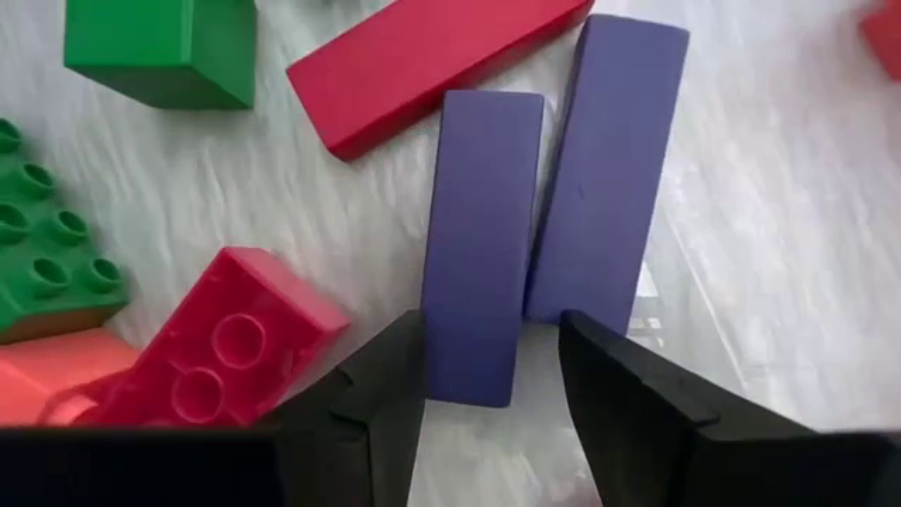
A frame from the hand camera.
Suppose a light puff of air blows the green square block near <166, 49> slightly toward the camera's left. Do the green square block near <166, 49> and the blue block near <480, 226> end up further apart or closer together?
Further apart.
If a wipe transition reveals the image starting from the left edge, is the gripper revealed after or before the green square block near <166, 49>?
After.
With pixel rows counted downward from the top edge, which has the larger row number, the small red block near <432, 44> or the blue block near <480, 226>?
The blue block.
